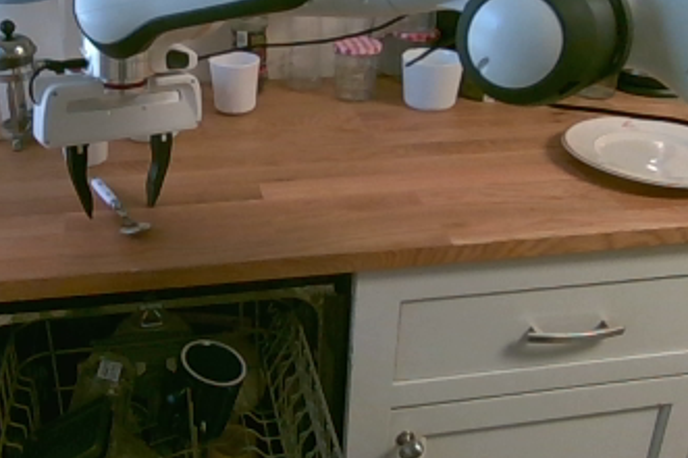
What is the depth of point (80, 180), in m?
0.970
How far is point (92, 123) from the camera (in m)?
0.945
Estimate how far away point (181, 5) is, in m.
0.742
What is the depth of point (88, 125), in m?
0.944
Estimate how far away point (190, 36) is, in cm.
85.6
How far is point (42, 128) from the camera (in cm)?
91.8
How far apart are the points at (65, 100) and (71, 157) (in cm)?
7.4
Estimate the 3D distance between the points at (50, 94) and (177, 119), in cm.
16.1
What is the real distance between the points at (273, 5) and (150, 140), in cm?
34.9
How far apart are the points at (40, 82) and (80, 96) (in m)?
0.045
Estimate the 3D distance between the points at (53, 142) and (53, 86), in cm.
6.5
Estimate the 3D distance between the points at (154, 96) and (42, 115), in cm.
13.5
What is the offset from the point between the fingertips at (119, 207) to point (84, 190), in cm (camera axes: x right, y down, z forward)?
-3.4, -2.1, -4.5
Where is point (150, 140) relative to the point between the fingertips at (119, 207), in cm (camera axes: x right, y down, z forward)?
4.0, -8.2, -1.3
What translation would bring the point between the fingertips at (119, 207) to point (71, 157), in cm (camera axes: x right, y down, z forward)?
-4.5, -6.0, -6.2
